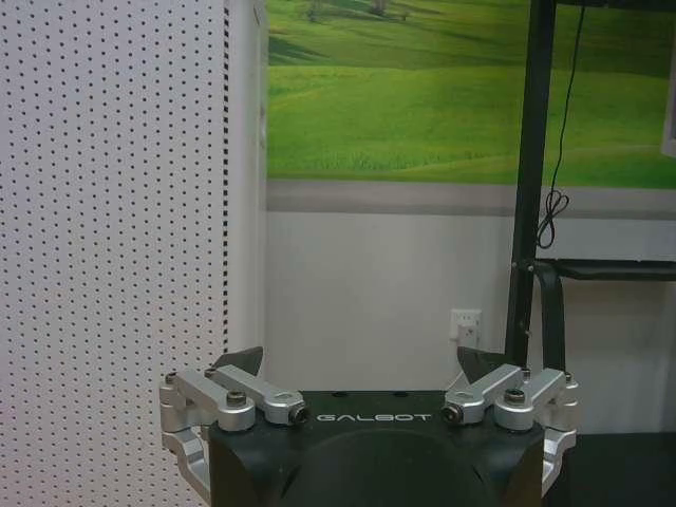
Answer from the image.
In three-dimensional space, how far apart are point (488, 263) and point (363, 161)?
43.7 cm

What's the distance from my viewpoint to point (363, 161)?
108.6 cm

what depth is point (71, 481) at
59.7 cm

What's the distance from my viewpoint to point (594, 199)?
112.8 cm

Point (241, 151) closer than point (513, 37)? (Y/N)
Y

